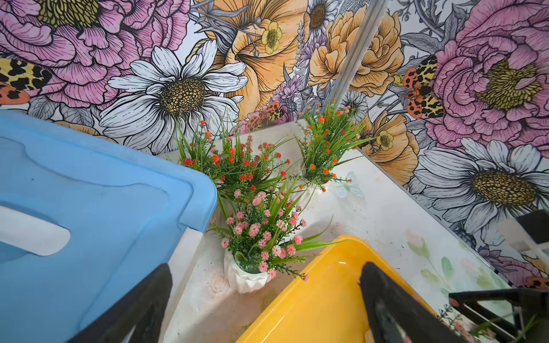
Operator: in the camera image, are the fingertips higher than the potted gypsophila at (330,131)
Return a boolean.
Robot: False.
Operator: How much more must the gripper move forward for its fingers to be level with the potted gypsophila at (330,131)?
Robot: The potted gypsophila at (330,131) is 39.7 cm ahead.
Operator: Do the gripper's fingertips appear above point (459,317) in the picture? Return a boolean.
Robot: True.
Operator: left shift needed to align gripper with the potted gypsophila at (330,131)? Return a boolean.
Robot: false
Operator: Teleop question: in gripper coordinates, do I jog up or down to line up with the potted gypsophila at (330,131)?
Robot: Move the gripper down.
